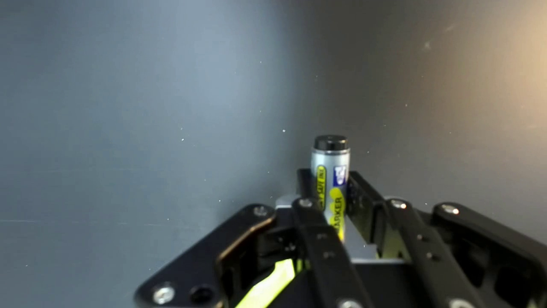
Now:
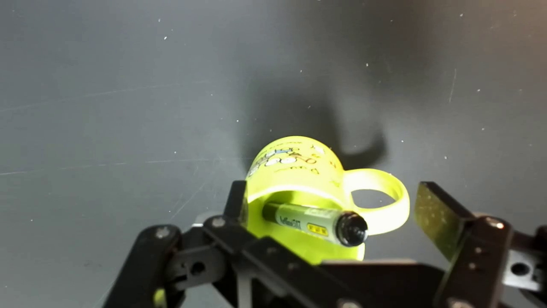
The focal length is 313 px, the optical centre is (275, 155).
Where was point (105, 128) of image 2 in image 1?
[121, 194]
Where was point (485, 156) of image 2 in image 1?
hidden
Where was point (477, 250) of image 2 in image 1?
on the gripper
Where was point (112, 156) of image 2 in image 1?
[118, 217]
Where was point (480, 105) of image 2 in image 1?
hidden
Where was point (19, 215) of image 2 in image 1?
[18, 260]
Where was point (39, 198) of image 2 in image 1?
[43, 246]
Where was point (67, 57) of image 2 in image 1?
[111, 142]
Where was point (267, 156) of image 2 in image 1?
hidden
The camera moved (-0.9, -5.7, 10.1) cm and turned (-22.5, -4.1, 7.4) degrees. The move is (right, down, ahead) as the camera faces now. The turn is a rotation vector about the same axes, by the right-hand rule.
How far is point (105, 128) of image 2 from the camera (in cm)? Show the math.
Same point in image 1: (121, 194)
Lens distortion: small
Without the rotation = (121, 194) rotated by (22.5, 4.1, -7.4) degrees = (144, 88)
Parallax in y = 88 - 128 = -40 px
Pixels from centre = 88 - 155 = -67 px
Depth = (focal length * move down - pixels from centre * move ahead) / parallax = (313 * (-5.7) - (-67) * 10.1) / (-40) = (-1784.1 - (-676.7)) / (-40) = -1107.4 / (-40) = 27.7 cm
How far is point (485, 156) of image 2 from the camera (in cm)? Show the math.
Same point in image 1: hidden, so can't triangulate
Estimated depth ≈ 25.5 cm
